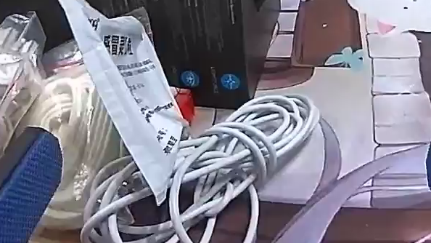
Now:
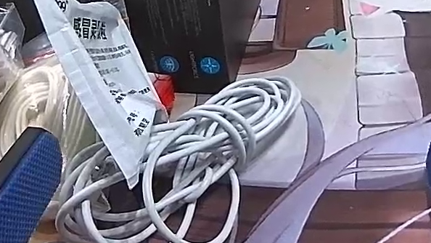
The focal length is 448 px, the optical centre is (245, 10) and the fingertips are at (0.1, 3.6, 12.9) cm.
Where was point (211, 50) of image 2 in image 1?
[232, 66]
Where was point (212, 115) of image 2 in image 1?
[233, 131]
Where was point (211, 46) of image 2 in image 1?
[232, 62]
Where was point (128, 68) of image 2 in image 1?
[152, 83]
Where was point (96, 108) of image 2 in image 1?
[127, 127]
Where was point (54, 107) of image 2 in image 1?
[77, 119]
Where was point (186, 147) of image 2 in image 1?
[209, 163]
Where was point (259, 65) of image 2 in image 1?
[277, 81]
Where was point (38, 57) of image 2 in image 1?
[60, 67]
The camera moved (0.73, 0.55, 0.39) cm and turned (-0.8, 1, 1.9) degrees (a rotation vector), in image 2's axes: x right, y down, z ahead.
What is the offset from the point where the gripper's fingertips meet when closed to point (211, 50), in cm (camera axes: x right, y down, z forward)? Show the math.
Same point in image 1: (232, 66)
Lens distortion: small
Corrected for the turn = (232, 66) rotated by (0.8, -1, -1.9) degrees = (226, 60)
Parallax in x = 226 - 211 = 15 px
Pixels from centre = 226 - 245 = -19 px
Depth = (focal length * move right - pixels from centre * move ahead) / parallax = (448 * 0.73 - (-19) * 0.39) / 15 = (327.04 - (-7.41)) / 15 = 334.45 / 15 = 22.3 cm
Right of the camera = (x - centre x) * depth / focal length = (211 - 245) * 22.3 / 448 = -1.7 cm
Down from the camera = (y - centre y) * depth / focal length = (50 - 10) * 22.3 / 448 = 2.0 cm
Offset = (right, down, depth) - fingertips = (-1.7, 2.0, 22.3) - (0.1, 3.6, 12.9) = (-1.8, -1.6, 9.4) cm
Between the fingers? no
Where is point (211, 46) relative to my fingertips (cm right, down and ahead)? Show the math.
Same point in image 1: (232, 62)
Lens distortion: small
Corrected for the turn = (232, 62) rotated by (0.8, -1, -1.9) degrees = (226, 56)
Parallax in x = 226 - 211 = 15 px
Pixels from centre = 226 - 245 = -19 px
Depth = (focal length * move right - pixels from centre * move ahead) / parallax = (448 * 0.73 - (-19) * 0.39) / 15 = (327.04 - (-7.41)) / 15 = 334.45 / 15 = 22.3 cm
Right of the camera = (x - centre x) * depth / focal length = (211 - 245) * 22.3 / 448 = -1.7 cm
Down from the camera = (y - centre y) * depth / focal length = (46 - 10) * 22.3 / 448 = 1.8 cm
Offset = (right, down, depth) - fingertips = (-1.7, 1.8, 22.3) - (0.1, 3.6, 12.9) = (-1.8, -1.8, 9.4) cm
Between the fingers? no
